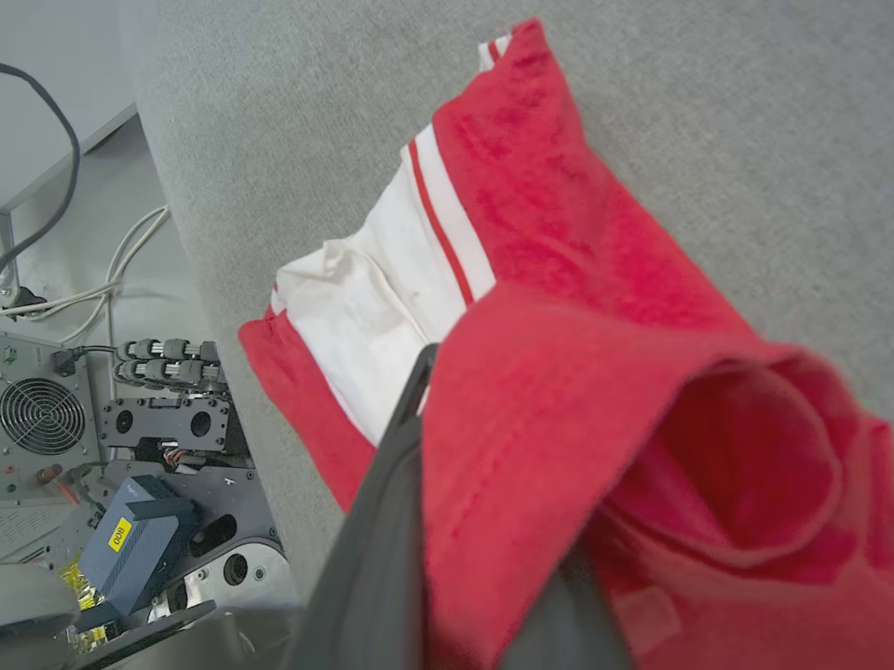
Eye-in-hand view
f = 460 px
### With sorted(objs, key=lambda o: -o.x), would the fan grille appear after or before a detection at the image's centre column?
after

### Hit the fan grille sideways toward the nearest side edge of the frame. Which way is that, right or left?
left

